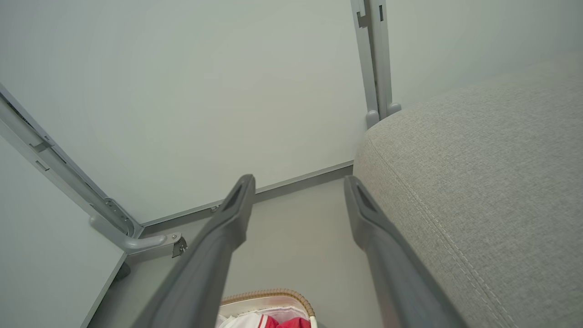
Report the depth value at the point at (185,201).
87.8 cm

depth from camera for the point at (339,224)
71.6 cm

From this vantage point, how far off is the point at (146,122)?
68.5 cm

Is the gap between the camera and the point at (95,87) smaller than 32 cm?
Nope

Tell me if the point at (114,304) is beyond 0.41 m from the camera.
Yep

